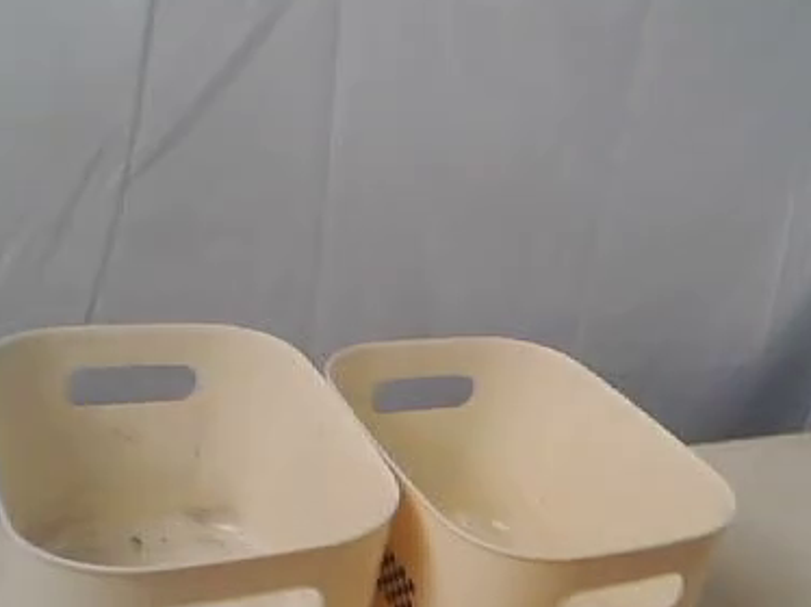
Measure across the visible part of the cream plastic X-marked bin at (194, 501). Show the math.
Physical size ≈ 16.7 cm
Edge pixels: (8, 571), (390, 516)
Size in pixels = √((390 - 8)² + (571 - 516)²) = 386 px
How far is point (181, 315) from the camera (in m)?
0.801
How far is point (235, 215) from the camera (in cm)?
77.5
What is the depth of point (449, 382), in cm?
77.1
